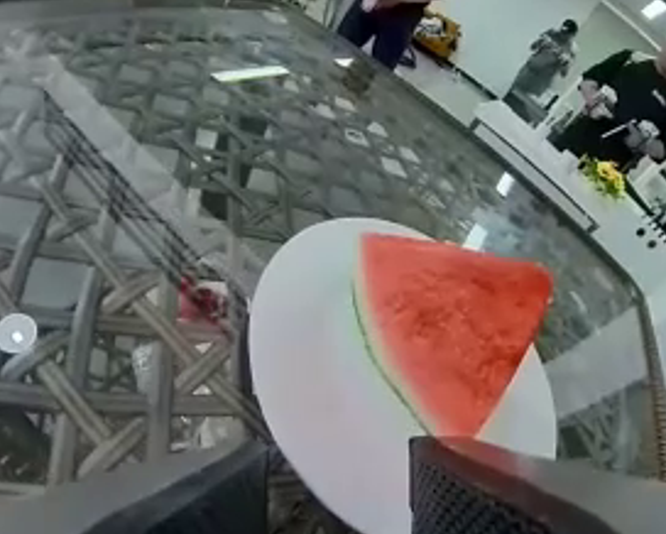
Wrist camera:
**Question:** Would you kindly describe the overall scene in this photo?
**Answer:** A wedge of red watermelon rests on a round white dish on a glass-topped table with a woven lattice beneath it. Two dark gripper fingers reach in from the bottom edge. In the background there are people, a white counter and some yellow flowers in a bright room.

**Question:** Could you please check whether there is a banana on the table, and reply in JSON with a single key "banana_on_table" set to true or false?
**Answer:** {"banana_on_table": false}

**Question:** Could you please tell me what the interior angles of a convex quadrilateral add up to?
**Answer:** The interior angles of a convex quadrilateral add up to 360 degrees.

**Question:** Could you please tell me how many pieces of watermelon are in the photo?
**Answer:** Just one piece.

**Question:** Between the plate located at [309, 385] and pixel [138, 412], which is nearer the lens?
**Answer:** Pixel [138, 412] is nearer the lens.

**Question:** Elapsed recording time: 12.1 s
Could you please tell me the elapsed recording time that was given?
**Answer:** 12.1 s

